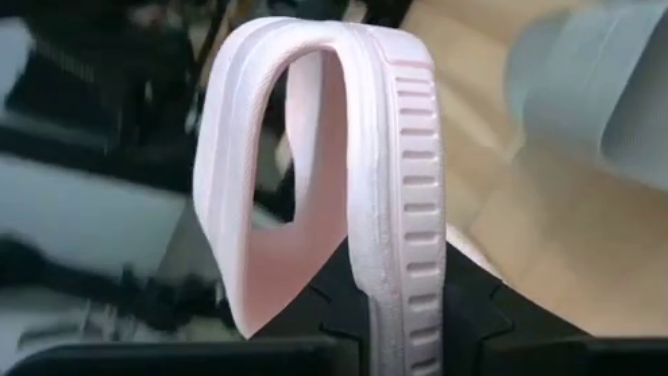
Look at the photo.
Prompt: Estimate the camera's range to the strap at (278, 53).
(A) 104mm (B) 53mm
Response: (A)

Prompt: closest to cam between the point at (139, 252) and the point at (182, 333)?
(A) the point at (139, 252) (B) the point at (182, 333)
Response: (B)

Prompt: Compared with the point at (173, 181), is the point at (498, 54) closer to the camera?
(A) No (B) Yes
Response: (B)

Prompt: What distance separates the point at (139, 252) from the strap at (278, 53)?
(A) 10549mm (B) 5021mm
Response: (B)

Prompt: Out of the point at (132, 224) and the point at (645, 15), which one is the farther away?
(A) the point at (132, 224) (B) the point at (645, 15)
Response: (A)

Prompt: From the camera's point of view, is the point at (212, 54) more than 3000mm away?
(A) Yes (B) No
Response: (B)

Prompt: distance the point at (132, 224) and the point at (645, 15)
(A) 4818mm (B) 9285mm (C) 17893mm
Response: (A)

